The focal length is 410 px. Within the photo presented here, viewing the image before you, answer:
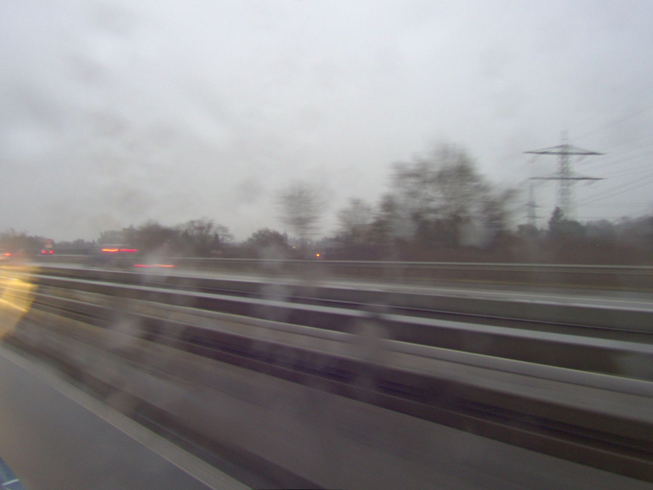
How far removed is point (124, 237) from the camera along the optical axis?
2854 millimetres

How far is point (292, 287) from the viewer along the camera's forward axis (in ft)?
17.3

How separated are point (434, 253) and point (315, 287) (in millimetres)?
18974

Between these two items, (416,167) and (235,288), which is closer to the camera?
(235,288)

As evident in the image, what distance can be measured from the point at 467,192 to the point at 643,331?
122 feet

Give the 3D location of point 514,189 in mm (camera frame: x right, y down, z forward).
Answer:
(15588, -4504, 34971)

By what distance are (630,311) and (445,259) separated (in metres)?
18.9

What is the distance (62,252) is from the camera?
2002 inches

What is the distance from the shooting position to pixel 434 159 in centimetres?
4043

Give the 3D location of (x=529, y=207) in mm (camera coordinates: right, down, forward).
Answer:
(17754, -3201, 36988)

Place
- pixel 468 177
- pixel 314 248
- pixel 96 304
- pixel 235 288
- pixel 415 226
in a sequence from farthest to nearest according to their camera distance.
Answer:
pixel 415 226 → pixel 468 177 → pixel 314 248 → pixel 235 288 → pixel 96 304

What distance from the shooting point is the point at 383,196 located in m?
44.1

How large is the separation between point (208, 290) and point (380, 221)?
34.1 metres

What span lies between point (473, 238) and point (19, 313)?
131 feet

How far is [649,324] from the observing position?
3176 mm

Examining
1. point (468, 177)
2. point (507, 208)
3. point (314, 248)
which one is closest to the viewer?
point (314, 248)

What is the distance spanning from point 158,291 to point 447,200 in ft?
113

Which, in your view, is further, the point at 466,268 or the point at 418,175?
the point at 418,175

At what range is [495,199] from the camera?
35.5 metres

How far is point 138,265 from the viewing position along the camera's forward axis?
2273cm

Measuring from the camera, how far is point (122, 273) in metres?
8.32

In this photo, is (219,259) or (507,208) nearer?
(219,259)

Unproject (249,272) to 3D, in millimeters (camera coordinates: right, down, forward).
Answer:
(-4779, 1687, 25133)
